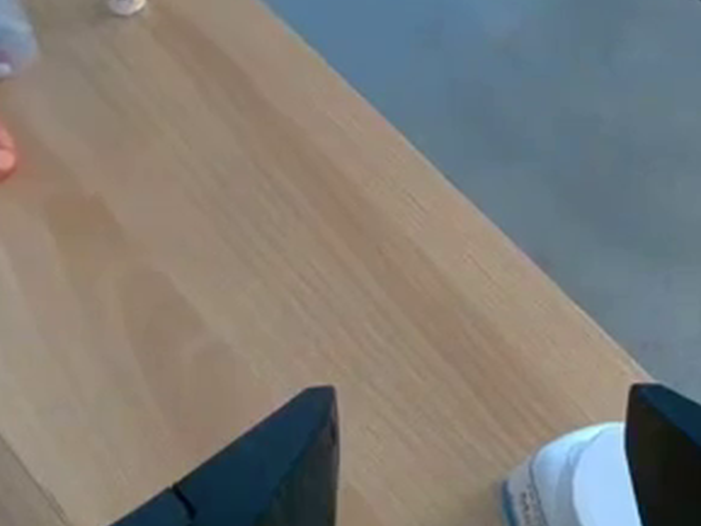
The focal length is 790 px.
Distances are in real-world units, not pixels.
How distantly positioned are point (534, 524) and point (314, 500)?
17.2cm

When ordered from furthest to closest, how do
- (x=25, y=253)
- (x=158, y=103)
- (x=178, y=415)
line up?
(x=158, y=103) → (x=25, y=253) → (x=178, y=415)

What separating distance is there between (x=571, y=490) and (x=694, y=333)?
132.7 cm

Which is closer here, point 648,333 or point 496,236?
point 496,236

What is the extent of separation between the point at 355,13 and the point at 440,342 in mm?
1453

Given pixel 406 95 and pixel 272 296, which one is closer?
pixel 272 296

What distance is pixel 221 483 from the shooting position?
0.076 meters

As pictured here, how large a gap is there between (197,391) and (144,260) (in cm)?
5.8

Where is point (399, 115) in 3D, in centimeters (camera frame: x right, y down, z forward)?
(9.9, -29.0, 155.5)

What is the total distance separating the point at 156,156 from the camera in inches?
13.32

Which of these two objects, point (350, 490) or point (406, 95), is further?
point (406, 95)

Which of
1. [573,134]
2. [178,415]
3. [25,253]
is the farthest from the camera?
[573,134]

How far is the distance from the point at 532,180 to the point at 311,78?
3.975ft

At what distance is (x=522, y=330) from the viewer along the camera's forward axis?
30.8 centimetres

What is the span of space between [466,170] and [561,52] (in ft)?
1.233

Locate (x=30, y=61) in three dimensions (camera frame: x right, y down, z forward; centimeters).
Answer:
(-13.7, -8.7, 35.5)

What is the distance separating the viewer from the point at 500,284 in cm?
31.6

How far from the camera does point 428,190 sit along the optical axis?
13.20 inches

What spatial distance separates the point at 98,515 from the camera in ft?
0.904

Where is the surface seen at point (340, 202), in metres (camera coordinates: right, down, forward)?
(-0.003, -0.025, 0.331)

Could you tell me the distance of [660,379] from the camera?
4.452 feet

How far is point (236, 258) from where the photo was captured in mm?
319

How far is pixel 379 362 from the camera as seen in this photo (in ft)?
0.989
